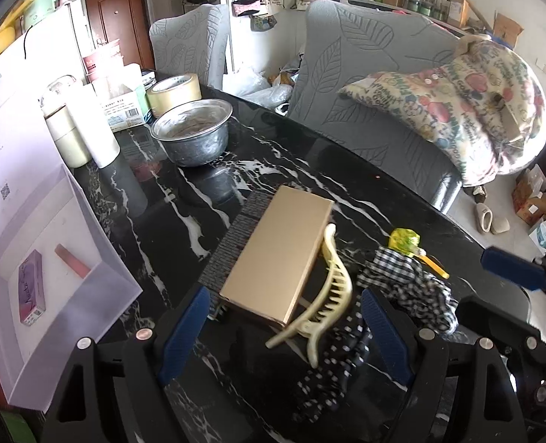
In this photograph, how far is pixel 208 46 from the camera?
40.2cm

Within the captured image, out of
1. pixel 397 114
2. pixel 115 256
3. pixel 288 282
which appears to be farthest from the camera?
pixel 397 114

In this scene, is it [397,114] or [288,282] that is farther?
[397,114]

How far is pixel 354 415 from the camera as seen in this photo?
112 millimetres

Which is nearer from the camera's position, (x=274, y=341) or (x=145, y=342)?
(x=145, y=342)

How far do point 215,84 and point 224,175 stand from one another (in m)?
0.371

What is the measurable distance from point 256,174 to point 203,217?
0.076 m

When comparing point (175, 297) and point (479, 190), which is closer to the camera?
point (175, 297)

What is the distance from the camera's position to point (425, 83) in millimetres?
245

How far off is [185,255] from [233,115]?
9.62 inches

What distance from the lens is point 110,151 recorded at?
0.932 feet

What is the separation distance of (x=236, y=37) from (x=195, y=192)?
1.909 meters

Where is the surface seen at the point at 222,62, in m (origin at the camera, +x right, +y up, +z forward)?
(-0.131, 0.399, 0.470)

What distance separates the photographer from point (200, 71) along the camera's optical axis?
18.56 inches

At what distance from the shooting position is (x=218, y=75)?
0.474 meters

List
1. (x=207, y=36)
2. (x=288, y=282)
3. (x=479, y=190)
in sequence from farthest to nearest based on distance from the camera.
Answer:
(x=479, y=190) > (x=207, y=36) > (x=288, y=282)

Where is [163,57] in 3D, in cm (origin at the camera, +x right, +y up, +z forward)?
(-38.4, 56.3, 57.9)

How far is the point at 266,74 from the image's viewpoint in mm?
1902

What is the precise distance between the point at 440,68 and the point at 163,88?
1.635ft

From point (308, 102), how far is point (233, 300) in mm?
451

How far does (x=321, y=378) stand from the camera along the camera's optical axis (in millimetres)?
117

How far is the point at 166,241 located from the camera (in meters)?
0.205

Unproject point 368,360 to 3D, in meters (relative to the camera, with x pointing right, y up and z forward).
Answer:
(0.069, -0.102, 0.137)
